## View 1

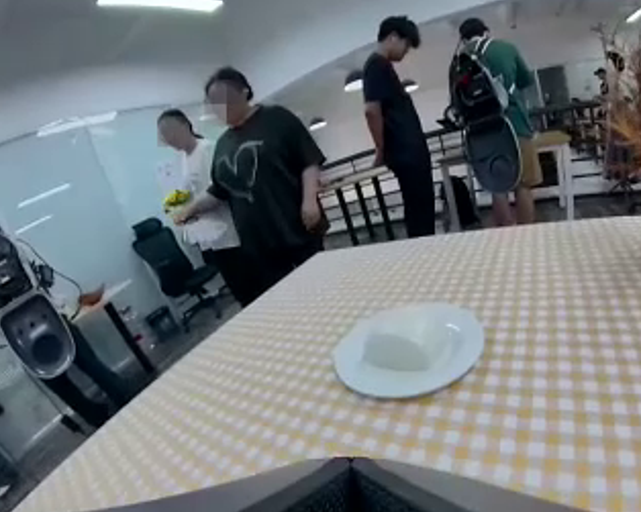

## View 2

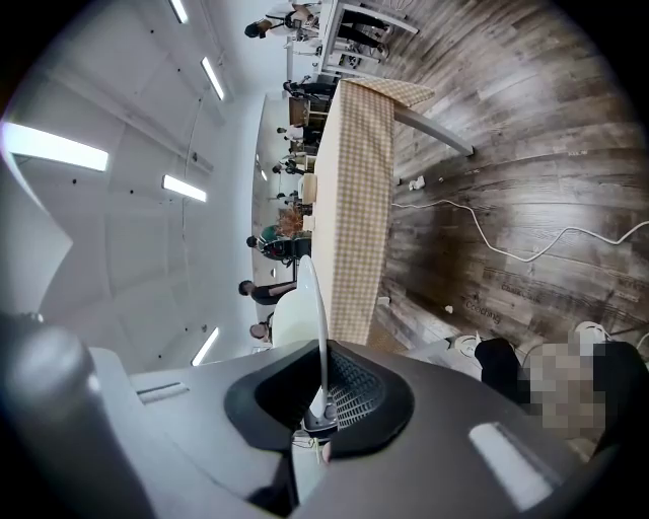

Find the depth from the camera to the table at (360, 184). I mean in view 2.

about 415 mm

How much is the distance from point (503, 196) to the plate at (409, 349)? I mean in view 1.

about 1904 mm

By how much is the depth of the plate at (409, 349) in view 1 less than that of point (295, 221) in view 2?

644 mm

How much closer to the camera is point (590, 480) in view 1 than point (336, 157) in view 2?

290 mm

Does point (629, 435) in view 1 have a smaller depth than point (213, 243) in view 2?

yes

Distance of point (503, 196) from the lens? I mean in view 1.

about 1791 mm

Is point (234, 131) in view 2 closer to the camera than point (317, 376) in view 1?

no

